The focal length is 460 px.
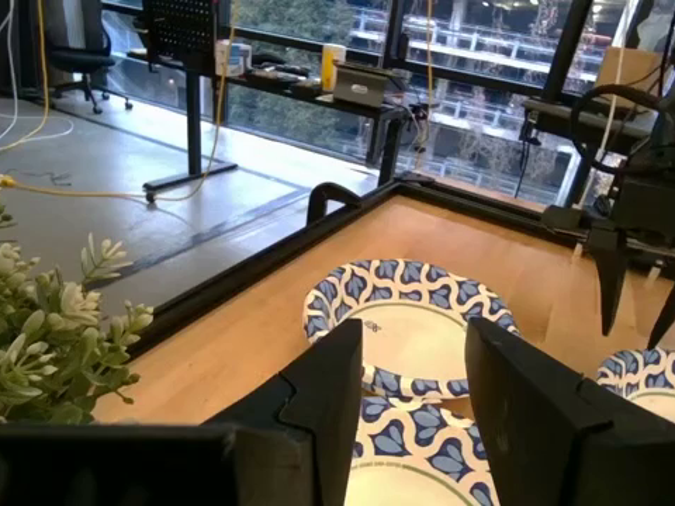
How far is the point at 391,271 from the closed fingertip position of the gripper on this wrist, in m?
0.353

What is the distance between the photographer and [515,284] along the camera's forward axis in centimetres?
55.7

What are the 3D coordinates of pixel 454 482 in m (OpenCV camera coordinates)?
(0.076, 0.148, 0.286)

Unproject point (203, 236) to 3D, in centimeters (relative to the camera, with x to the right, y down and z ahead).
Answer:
(-69.2, -8.4, 242.1)

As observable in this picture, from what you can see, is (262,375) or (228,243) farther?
(228,243)

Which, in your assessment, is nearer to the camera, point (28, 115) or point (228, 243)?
point (228, 243)

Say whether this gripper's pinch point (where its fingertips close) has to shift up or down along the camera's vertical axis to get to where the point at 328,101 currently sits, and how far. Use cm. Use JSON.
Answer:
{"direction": "up", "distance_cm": 68.9}

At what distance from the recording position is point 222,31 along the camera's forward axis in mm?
2194

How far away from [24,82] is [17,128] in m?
0.673

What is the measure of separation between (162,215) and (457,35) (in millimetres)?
2143

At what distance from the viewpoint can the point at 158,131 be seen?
149.20 inches

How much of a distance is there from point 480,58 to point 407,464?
3076mm

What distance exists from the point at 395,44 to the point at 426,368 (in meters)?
3.085

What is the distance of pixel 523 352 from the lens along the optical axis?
82mm

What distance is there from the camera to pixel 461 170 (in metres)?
3.134

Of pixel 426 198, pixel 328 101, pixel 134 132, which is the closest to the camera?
pixel 426 198

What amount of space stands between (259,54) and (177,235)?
107.2cm

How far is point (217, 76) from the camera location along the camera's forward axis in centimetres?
221.1

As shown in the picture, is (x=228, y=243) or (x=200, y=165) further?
(x=200, y=165)

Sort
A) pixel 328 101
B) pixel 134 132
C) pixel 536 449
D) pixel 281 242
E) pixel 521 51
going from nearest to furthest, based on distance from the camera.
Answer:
1. pixel 536 449
2. pixel 281 242
3. pixel 328 101
4. pixel 521 51
5. pixel 134 132

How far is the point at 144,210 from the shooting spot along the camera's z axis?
2.639 m

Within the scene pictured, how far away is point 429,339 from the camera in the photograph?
17.11 inches

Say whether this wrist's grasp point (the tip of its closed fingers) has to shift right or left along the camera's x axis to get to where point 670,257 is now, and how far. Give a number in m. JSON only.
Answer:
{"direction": "right", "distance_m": 0.249}

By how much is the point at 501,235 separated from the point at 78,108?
179.87 inches

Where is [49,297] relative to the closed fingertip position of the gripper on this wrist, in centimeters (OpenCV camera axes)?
(-11.2, -0.6, 4.7)

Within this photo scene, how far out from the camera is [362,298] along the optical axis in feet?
1.465

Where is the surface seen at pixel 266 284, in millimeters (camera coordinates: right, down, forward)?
(-75, 34, 495)
